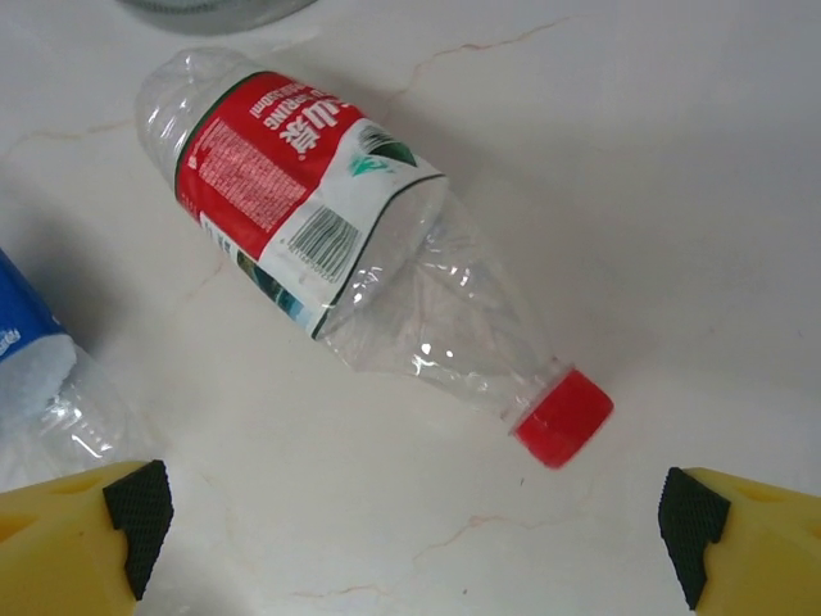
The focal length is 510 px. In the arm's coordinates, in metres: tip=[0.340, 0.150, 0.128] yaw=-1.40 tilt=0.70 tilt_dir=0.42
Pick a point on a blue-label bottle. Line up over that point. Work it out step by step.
Blue-label bottle: at (31, 374)
Going straight down, the gripper lands at: (471, 450)
Offset right in the picture ≈ -0.184 m
Offset up in the picture ≈ 0.030 m
Picture right, in the arm's axes = (cos(yaw), sin(yaw)) = (cos(-1.40), sin(-1.40)) = (0.170, -0.985)
Picture up, in the arm's axes = (-sin(yaw), cos(yaw)) = (0.985, 0.170)
Move = offset right * picture right + offset up * picture up = -0.184 * (0.170, -0.985) + 0.030 * (0.985, 0.170) = (-0.002, 0.186) m
Goal = tip + move = (0.340, 0.150) + (-0.002, 0.186) = (0.338, 0.336) m
Length of the move = sqrt((-0.002)^2 + 0.186^2) = 0.186 m
Already lined up (within 0.02 m)? 0.186 >= 0.02, so no
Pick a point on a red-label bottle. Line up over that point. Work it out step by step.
Red-label bottle: at (295, 193)
Going straight down, the gripper lands at: (471, 450)
Offset right in the picture ≈ -0.061 m
Offset up in the picture ≈ 0.098 m
Picture right, in the arm's axes = (cos(yaw), sin(yaw)) = (cos(-1.40), sin(-1.40)) = (0.170, -0.985)
Picture up, in the arm's axes = (-sin(yaw), cos(yaw)) = (0.985, 0.170)
Move = offset right * picture right + offset up * picture up = -0.061 * (0.170, -0.985) + 0.098 * (0.985, 0.170) = (0.086, 0.077) m
Goal = tip + move = (0.340, 0.150) + (0.086, 0.077) = (0.426, 0.227) m
Length of the move = sqrt(0.086^2 + 0.077^2) = 0.115 m
Already lined up (within 0.02 m)? 0.115 >= 0.02, so no
